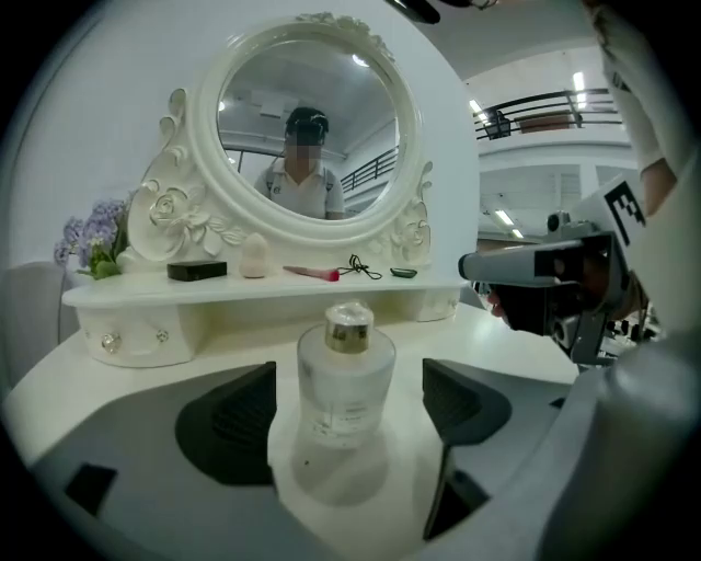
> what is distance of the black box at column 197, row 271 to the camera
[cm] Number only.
15.9
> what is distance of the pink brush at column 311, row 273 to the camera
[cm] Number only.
23.8
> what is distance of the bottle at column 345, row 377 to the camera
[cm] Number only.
7.4
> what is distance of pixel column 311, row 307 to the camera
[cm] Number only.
29.5
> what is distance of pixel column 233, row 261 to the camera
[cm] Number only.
22.8
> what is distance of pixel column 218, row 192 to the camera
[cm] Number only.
19.1
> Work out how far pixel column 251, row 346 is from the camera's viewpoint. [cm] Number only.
19.7
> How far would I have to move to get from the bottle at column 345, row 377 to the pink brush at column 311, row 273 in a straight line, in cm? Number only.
18.2
